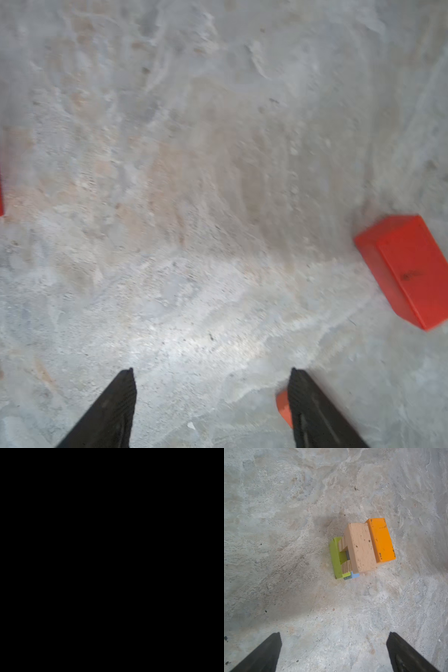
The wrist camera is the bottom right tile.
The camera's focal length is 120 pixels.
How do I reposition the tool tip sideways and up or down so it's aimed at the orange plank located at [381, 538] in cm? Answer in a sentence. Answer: Move 6.6 centimeters right and 4.3 centimeters up to align with the orange plank located at [381, 538].
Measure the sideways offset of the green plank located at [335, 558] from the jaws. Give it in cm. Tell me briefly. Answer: Estimate: 0.4 centimeters right.
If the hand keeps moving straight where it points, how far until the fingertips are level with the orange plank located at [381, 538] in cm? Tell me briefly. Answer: Looks like 10.7 centimeters.
